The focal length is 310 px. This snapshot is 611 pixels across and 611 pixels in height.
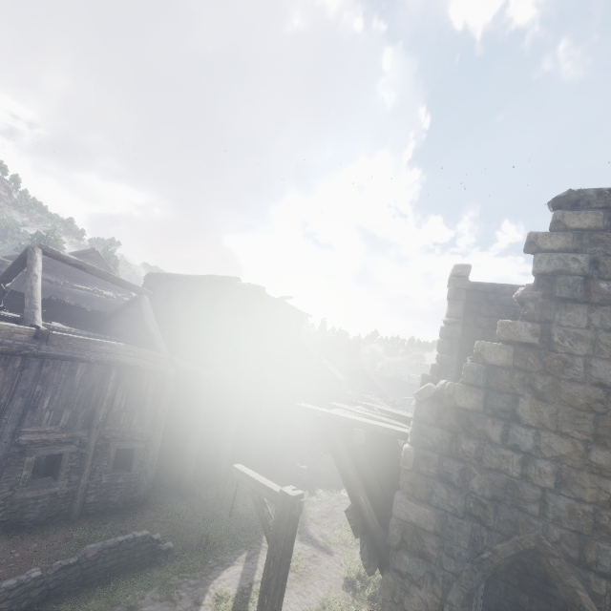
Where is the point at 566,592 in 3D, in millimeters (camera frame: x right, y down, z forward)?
(3636, 3995, 4254)

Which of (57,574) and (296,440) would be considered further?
(296,440)

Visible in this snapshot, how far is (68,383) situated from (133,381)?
6.92 ft

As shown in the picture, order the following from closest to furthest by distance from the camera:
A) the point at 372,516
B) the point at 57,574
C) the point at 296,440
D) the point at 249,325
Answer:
1. the point at 372,516
2. the point at 57,574
3. the point at 249,325
4. the point at 296,440

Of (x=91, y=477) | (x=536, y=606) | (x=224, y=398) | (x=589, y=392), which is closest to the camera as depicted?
(x=589, y=392)

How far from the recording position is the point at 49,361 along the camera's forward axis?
9773 millimetres

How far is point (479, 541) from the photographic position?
4.73 metres

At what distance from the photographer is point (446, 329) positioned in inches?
356

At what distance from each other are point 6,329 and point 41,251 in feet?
18.5

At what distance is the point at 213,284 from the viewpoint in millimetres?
17438

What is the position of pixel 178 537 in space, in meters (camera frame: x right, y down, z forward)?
(-4.55, 8.29, 10.90)

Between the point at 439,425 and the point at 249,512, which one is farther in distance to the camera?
the point at 249,512

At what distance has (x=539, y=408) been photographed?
480cm

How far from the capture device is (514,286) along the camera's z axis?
401 inches

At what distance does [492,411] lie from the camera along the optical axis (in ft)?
16.6

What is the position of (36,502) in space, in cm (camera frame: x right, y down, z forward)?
(-844, 619, 959)

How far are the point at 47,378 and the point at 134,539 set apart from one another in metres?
5.61

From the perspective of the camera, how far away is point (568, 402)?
4664 mm

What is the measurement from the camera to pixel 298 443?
2445cm

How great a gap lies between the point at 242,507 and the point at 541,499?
13594mm

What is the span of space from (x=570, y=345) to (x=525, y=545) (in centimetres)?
307

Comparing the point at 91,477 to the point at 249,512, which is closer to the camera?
the point at 91,477

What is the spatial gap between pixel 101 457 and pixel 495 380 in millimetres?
12895
